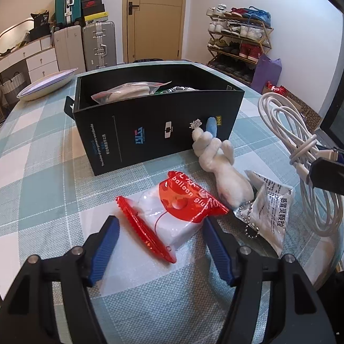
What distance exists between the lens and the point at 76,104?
108 mm

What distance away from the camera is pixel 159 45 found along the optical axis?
188.7 cm

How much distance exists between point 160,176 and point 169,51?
2.668 metres

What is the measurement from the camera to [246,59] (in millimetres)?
1096

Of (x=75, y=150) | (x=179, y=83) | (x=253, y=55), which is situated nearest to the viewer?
(x=75, y=150)

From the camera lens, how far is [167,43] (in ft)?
6.315

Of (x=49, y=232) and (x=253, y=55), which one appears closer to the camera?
(x=49, y=232)

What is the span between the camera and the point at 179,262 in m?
0.109

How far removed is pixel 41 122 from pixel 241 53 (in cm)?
162.4

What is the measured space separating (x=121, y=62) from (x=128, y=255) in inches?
97.98

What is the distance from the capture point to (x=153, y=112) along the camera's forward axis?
132mm

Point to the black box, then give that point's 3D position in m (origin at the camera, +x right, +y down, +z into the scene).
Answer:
(157,126), at (-0.013, -0.041, 0.146)

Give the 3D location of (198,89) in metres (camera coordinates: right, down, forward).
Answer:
(0.042, -0.129, 0.228)

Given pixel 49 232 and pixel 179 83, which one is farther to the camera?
pixel 179 83

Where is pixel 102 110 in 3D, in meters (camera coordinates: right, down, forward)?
(-0.052, -0.047, 0.108)

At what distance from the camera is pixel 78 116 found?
0.101 metres

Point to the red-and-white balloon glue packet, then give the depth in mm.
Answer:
(176, 208), 115 mm

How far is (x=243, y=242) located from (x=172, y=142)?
12.1cm

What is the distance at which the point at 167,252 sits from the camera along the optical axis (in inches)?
3.95
